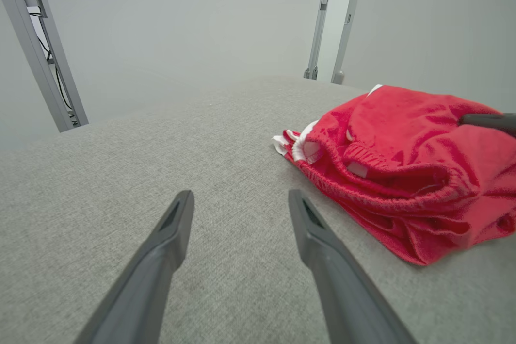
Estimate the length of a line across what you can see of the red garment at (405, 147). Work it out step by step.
Physical span ≈ 15.9 cm
Opposite edges: (353, 99), (501, 236)
Span in the image = √((501 − 353)² + (236 − 99)²) = 202 px
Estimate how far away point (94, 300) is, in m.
0.113
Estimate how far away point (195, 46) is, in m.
0.658
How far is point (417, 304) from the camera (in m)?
0.128
